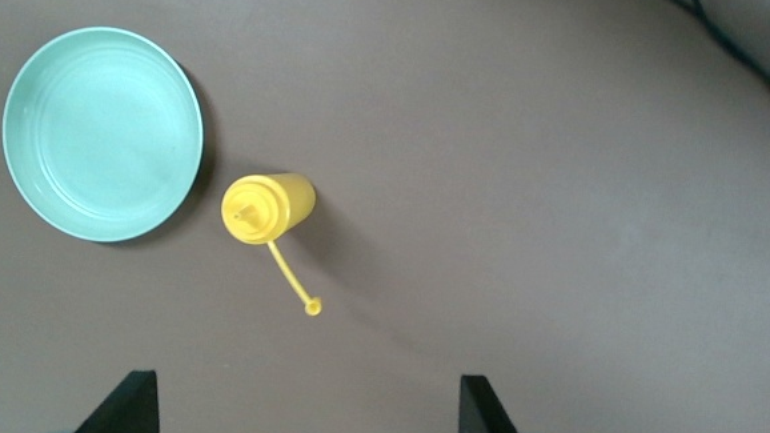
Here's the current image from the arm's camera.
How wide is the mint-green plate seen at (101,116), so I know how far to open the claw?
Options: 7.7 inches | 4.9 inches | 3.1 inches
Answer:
7.7 inches
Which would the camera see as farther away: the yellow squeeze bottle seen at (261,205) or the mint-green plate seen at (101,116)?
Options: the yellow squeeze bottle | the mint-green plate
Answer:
the mint-green plate
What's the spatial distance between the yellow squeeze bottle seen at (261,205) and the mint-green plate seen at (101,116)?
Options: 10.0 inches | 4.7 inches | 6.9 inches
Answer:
10.0 inches
